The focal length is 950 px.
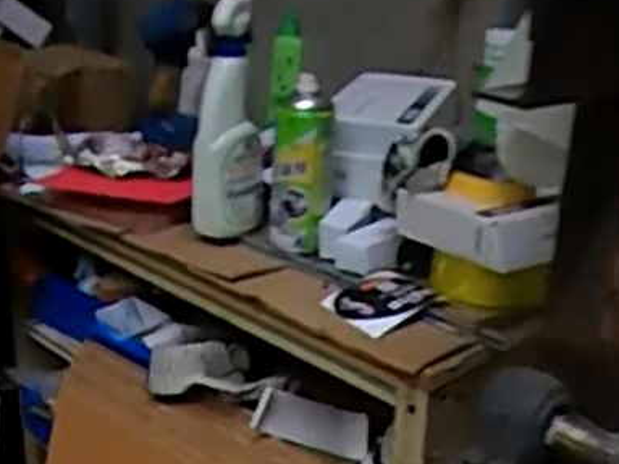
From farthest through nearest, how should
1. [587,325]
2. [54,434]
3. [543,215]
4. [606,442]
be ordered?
[54,434], [543,215], [587,325], [606,442]

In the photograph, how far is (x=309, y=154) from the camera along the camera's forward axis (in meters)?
1.02

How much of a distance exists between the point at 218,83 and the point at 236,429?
37.7 cm

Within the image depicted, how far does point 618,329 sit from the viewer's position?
77.7 cm

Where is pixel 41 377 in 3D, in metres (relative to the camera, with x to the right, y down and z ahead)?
(-0.404, 0.219, 1.410)

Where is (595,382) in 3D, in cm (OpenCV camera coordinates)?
(23.7, 12.5, 79.9)

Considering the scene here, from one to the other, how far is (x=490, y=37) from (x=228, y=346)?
1.526 ft

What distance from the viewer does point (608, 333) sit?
0.78 metres

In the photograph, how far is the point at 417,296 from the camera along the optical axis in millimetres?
934

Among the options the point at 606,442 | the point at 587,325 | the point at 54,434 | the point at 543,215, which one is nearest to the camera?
the point at 606,442

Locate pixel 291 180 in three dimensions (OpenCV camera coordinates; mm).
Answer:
(-19, -55, 1023)

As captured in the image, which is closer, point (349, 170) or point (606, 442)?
point (606, 442)

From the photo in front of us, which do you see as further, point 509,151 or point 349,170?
point 349,170

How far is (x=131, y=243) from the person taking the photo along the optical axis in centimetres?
114.7

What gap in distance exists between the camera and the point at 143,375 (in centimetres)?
110.0

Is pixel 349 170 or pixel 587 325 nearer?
pixel 587 325

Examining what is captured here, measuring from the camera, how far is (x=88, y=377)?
45.26 inches

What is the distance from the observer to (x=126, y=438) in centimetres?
106.3

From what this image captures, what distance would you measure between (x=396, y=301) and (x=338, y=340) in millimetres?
78

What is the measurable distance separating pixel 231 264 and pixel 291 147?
0.500 feet

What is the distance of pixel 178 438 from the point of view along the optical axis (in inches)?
40.38

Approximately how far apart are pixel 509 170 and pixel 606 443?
0.32 m

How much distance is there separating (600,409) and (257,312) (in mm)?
357
